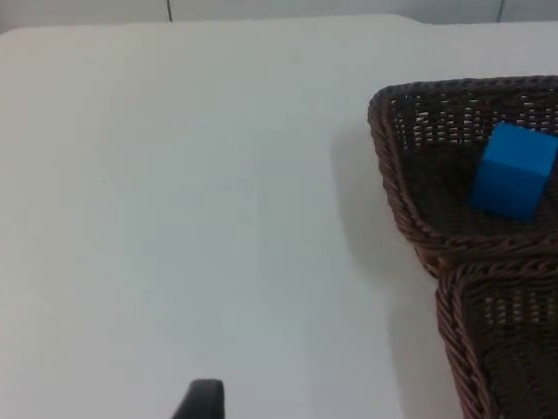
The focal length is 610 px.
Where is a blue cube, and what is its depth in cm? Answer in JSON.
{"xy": [515, 171], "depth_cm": 46.5}
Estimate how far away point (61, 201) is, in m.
0.553
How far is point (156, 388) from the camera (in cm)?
43.0
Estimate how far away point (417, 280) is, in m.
0.482
